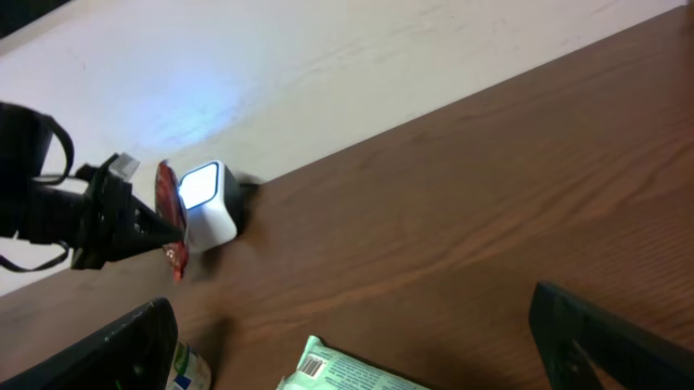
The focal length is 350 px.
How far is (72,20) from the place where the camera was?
1.627 feet

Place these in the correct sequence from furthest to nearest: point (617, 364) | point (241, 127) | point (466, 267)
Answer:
point (241, 127), point (466, 267), point (617, 364)

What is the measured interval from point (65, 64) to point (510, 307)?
0.67 metres

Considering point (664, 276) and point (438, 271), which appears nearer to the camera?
point (664, 276)

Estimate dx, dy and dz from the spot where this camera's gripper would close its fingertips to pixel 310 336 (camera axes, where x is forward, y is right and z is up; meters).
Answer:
(0.209, -0.029, -0.089)

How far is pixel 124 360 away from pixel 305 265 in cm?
32.5

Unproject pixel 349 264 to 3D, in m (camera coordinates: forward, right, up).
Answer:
(0.368, 0.006, -0.074)

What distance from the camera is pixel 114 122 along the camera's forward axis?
0.57 meters

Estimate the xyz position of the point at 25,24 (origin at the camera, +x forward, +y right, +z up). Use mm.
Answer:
(501, -457, 243)

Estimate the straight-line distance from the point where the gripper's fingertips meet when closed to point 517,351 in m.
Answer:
0.19

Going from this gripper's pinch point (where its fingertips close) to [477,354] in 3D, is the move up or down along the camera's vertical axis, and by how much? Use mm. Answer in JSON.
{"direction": "down", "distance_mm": 75}

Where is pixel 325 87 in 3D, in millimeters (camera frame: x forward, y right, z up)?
(556, -28, 168)

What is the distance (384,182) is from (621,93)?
297 millimetres

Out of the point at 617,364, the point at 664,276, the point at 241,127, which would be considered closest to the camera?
the point at 617,364

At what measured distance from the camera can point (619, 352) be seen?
6.4 cm

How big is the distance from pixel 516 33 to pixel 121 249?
60.8cm

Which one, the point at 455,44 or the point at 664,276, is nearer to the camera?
the point at 664,276

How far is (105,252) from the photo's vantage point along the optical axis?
1.240ft

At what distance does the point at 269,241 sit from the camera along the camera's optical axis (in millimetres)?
472

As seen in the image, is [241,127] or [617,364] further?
[241,127]

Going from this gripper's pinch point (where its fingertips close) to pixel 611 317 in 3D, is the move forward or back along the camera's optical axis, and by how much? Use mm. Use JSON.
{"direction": "back", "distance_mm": 24}

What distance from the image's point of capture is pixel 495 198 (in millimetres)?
354

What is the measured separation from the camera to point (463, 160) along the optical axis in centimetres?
43.2

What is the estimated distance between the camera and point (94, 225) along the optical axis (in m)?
0.36

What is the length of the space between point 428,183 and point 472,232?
4.16 inches

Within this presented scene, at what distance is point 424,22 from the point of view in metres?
0.51

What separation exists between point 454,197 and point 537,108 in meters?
0.19
